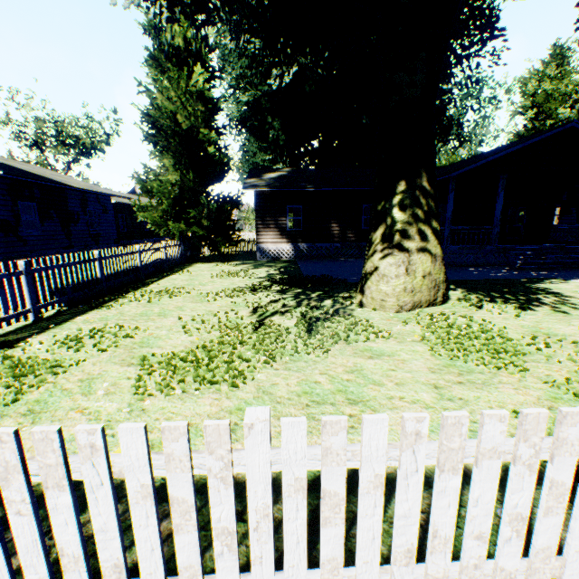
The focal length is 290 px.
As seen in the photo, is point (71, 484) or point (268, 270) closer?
point (71, 484)

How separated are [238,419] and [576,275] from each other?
15556mm

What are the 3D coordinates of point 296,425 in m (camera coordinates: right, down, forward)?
(0.03, 0.64, 1.36)

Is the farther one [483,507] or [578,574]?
[578,574]

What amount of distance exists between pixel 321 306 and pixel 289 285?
3.03 m

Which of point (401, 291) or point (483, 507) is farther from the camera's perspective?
point (401, 291)

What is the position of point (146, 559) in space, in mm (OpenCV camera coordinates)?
(-740, 1393, 1493)

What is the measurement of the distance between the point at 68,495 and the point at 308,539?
5.22 ft

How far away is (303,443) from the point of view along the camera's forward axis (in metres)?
1.38

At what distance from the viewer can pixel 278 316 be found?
23.8 ft

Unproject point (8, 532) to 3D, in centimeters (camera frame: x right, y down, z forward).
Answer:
(-209, 181, 215)

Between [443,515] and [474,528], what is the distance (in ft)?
0.66

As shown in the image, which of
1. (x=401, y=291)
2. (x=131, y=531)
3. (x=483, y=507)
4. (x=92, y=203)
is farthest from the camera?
(x=92, y=203)

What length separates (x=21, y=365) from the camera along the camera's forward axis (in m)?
4.66

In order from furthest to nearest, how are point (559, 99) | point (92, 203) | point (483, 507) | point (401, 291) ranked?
point (559, 99) > point (92, 203) > point (401, 291) > point (483, 507)

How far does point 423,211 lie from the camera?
761 centimetres

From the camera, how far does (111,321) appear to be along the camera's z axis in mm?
7043

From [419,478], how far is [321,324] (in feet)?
16.7

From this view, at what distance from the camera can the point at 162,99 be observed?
15992 mm

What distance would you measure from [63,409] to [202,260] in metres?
17.3

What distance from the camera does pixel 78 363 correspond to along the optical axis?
15.7ft

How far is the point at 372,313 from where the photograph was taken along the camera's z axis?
24.2 ft

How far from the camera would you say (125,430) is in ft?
4.37
